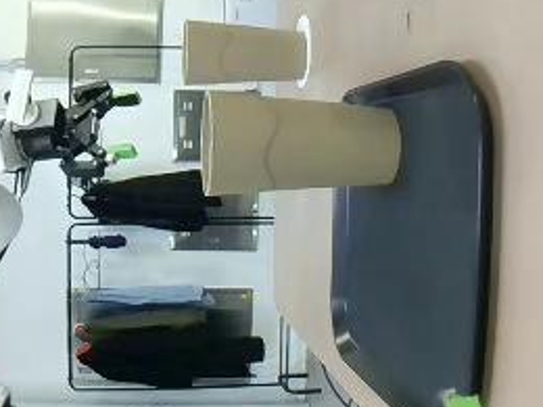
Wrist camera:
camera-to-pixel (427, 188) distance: 55 centimetres
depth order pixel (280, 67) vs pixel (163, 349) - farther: pixel (163, 349)
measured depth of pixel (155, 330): 406 centimetres
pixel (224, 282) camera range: 431 centimetres
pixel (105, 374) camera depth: 407 centimetres
